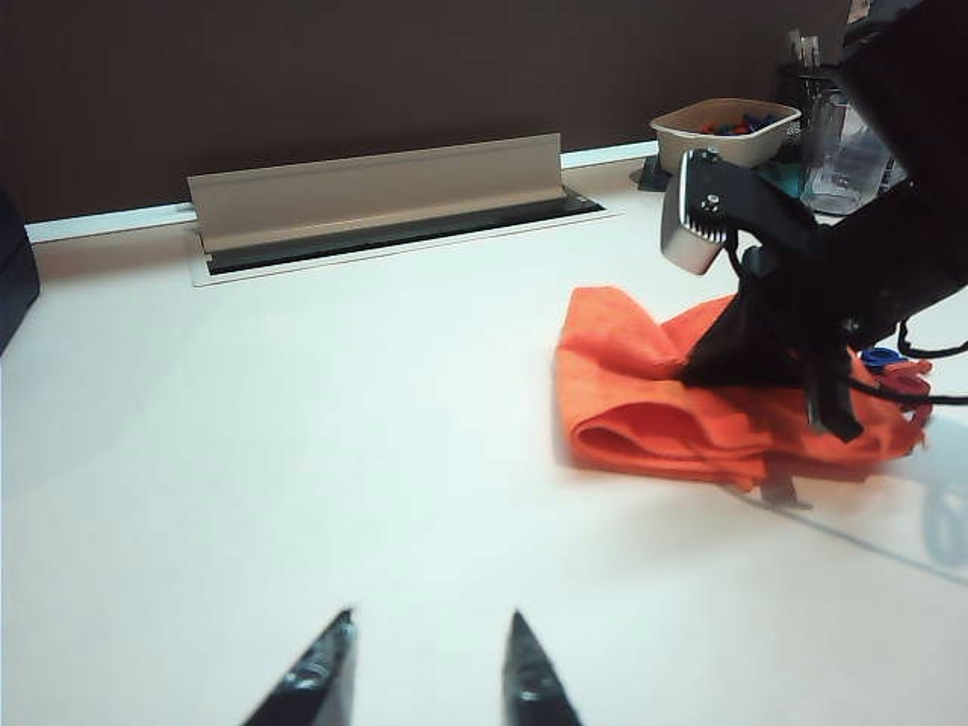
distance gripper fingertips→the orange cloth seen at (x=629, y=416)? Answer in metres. 0.272
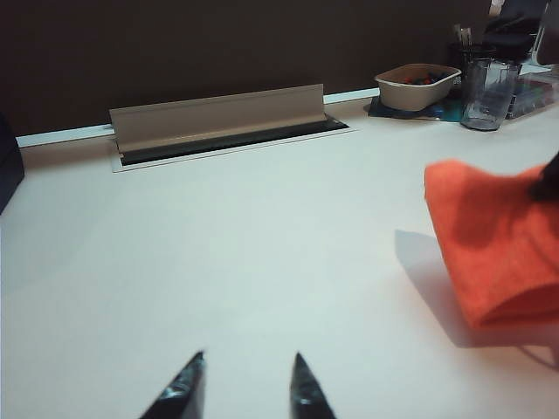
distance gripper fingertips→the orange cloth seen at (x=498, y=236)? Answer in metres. 0.253
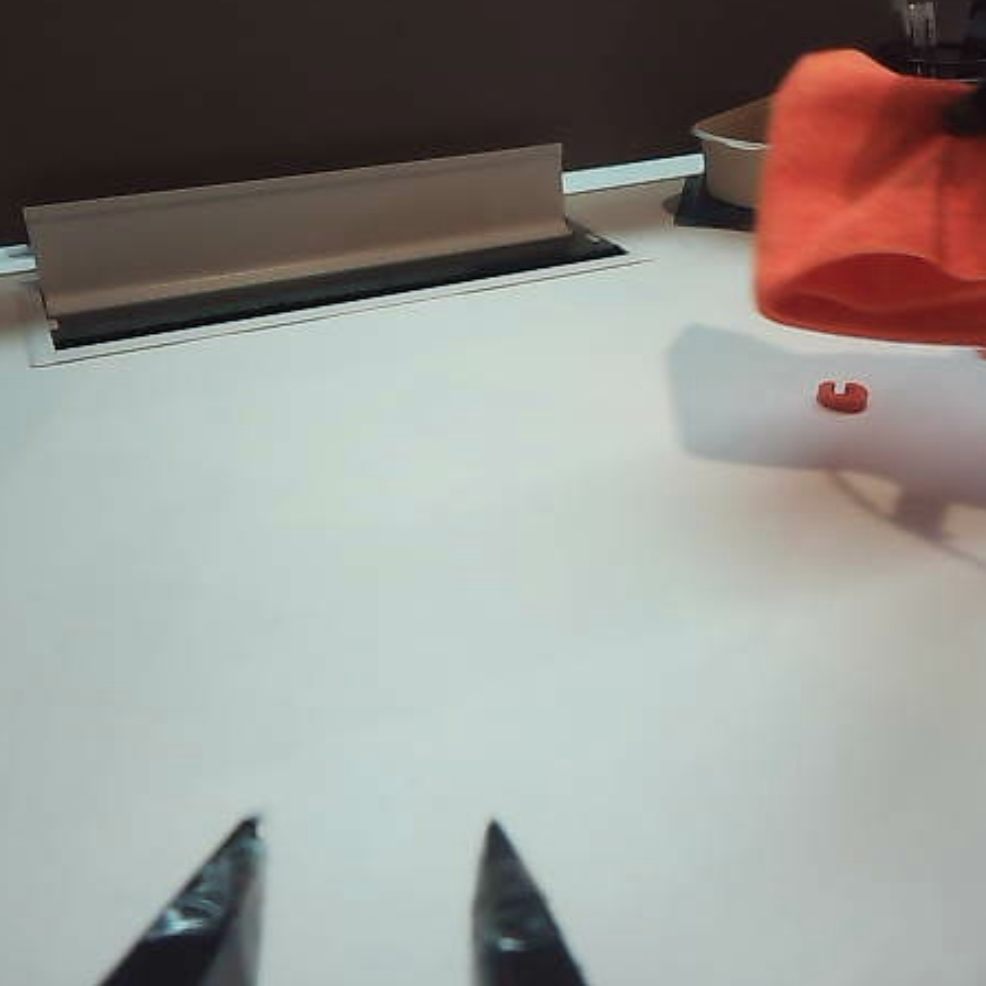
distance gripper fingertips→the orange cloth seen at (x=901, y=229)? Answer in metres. 0.363
